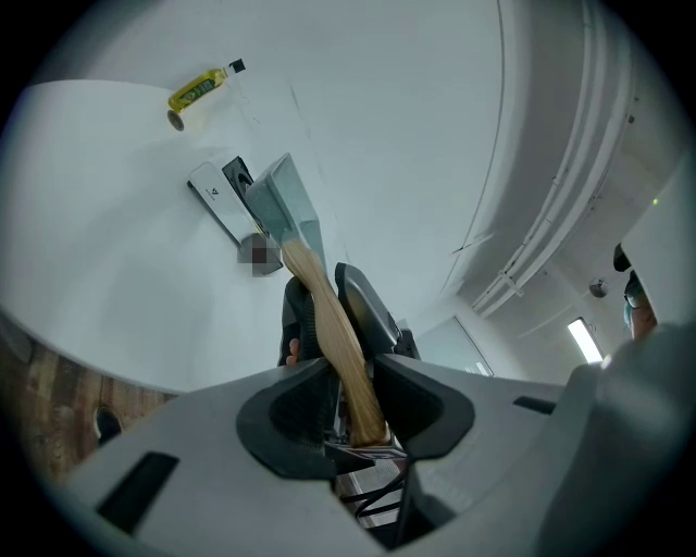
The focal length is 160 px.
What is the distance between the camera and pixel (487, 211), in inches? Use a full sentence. In this image, the depth of pixel (487, 211) is roughly 46.2 inches.
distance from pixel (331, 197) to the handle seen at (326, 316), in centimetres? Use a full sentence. The vector from pixel (331, 197) to the handle seen at (326, 316) has a length of 67.0 centimetres.
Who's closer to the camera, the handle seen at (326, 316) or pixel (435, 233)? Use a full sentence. Of pixel (435, 233) and the handle seen at (326, 316), the one nearer the lens is the handle seen at (326, 316).
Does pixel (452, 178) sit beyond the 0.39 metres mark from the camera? yes
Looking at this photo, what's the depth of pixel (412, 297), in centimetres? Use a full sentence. From the lens, pixel (412, 297) is about 183.6 centimetres away.
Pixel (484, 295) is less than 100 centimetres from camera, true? no
